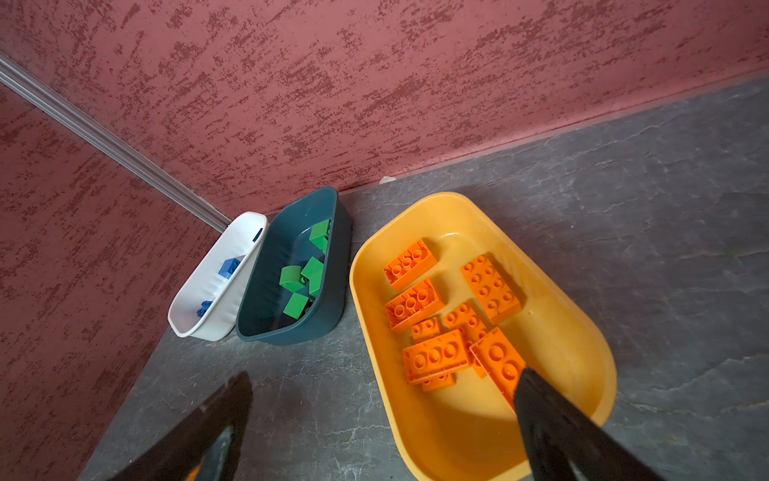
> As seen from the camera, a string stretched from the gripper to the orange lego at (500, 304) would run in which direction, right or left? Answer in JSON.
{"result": "right"}
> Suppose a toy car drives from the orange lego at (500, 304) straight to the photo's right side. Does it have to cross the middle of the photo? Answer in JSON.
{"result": "no"}
